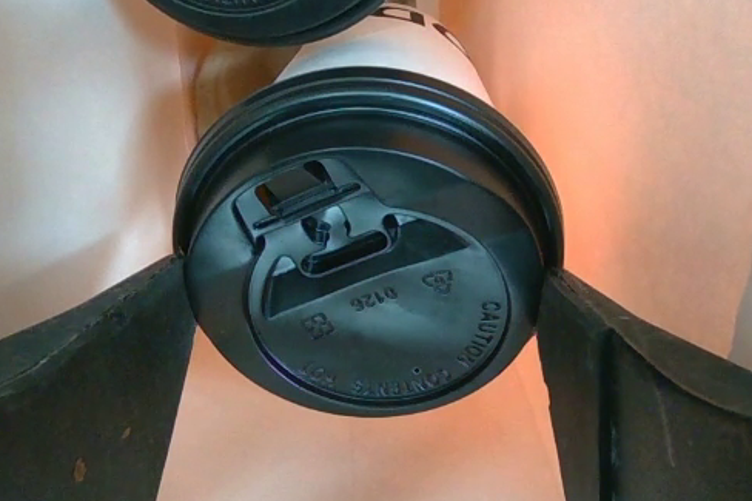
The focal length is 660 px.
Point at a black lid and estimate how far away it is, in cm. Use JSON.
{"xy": [367, 213], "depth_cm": 13.2}
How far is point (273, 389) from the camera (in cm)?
15.4
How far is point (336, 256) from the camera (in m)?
0.138
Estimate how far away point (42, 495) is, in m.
0.084
